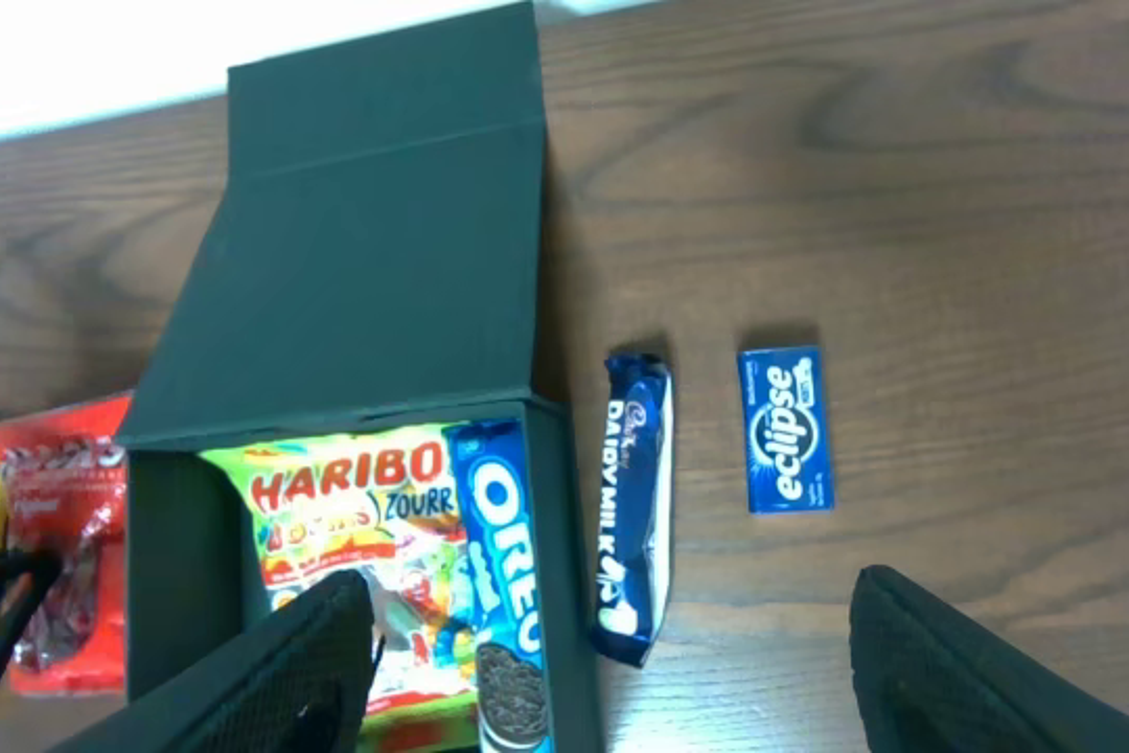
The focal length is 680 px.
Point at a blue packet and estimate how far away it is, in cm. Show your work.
Pixel: (634, 469)
Opposite edges: (628, 663), (643, 356)
Span in pixels = sqrt((643 - 628)**2 + (663 - 356)**2) = 307 px
Real span ~ 14.5 cm
Distance = focal length * real span / span in pixels = 680 * 14.5 / 307 = 32.1 cm
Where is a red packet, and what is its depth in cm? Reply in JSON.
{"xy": [57, 450], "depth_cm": 37.0}
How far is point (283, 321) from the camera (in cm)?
33.4
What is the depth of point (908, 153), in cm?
34.9
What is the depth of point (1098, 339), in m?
0.32
